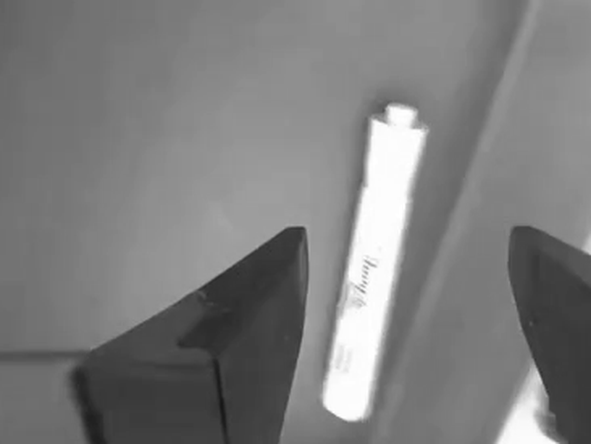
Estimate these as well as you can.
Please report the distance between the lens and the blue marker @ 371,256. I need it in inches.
7.9
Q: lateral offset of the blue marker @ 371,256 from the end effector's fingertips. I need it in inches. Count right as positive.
-0.3
